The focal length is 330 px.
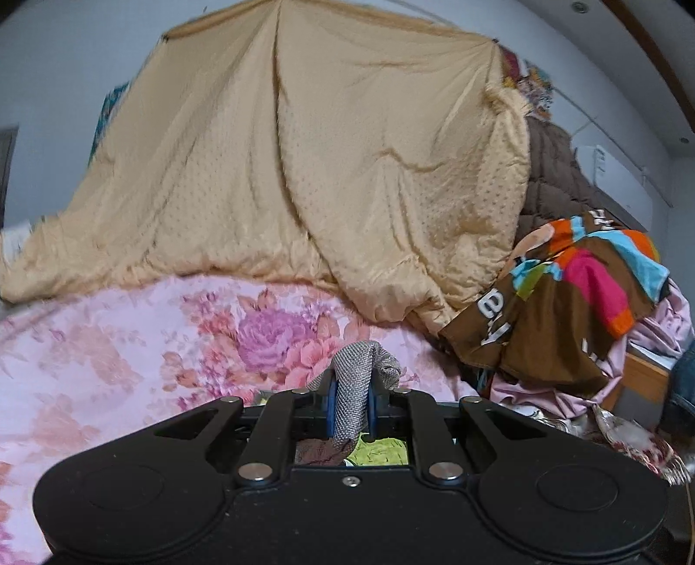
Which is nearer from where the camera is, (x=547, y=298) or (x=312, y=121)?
(x=547, y=298)

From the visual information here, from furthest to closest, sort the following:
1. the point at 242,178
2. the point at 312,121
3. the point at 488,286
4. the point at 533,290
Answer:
the point at 312,121, the point at 242,178, the point at 488,286, the point at 533,290

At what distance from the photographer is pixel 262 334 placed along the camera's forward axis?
52.0cm

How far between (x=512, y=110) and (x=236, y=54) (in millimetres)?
811

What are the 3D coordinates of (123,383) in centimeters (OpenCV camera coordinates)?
(-29.9, 10.9, 33.9)

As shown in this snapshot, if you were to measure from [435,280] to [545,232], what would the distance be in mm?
274

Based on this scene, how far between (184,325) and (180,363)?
72 mm

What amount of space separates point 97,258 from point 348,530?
0.679 meters

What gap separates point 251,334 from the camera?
511mm

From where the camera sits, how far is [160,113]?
71.3 cm

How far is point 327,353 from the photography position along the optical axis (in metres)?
0.542

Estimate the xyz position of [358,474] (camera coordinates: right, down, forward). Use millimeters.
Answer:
(1, 36, 60)

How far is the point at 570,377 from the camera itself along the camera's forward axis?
1.378 feet

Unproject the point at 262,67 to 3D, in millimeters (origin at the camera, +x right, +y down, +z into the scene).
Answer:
(-260, -679, 745)

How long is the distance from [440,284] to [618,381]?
0.424m

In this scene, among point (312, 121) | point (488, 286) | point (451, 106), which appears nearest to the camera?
point (488, 286)

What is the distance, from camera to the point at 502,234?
0.647 metres

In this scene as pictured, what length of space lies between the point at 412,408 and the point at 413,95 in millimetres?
1071

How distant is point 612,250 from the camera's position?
0.471m

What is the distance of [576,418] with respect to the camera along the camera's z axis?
0.415m

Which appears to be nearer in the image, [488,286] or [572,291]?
[572,291]

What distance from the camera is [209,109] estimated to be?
0.681m

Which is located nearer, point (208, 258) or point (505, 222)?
point (208, 258)
